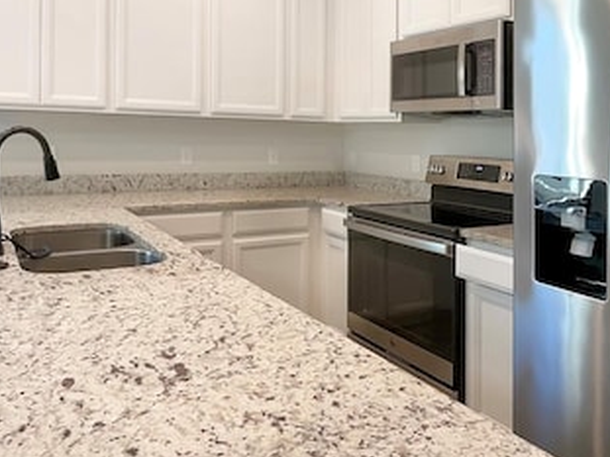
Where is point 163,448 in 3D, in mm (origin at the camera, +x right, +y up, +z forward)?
(-145, -222, 589)

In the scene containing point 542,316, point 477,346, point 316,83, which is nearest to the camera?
point 542,316

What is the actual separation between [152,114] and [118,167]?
1.39ft

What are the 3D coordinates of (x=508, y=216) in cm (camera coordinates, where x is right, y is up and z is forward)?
(91, 6, 252)

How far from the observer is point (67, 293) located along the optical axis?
3.79 ft

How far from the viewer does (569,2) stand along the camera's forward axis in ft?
5.24

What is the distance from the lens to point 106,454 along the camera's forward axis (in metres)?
0.58

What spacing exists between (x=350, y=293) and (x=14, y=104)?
192cm

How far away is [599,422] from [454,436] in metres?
1.23

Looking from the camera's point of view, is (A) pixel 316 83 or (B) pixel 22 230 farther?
(A) pixel 316 83

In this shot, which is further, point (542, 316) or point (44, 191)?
point (44, 191)

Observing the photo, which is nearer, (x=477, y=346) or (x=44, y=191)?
(x=477, y=346)

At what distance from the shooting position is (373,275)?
8.91 ft

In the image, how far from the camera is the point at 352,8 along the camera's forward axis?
3332 mm

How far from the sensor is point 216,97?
320 cm

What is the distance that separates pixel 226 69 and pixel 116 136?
765mm

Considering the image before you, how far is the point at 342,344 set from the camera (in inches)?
35.5

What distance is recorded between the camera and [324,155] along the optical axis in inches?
158

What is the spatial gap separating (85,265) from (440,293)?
1.34 meters

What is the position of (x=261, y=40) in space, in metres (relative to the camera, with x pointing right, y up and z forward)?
(-0.26, 1.15, 3.29)

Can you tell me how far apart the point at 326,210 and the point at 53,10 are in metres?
1.78

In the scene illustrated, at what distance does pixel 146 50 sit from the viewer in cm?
296

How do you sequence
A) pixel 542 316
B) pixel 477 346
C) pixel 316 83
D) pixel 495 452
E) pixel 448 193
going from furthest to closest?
pixel 316 83, pixel 448 193, pixel 477 346, pixel 542 316, pixel 495 452
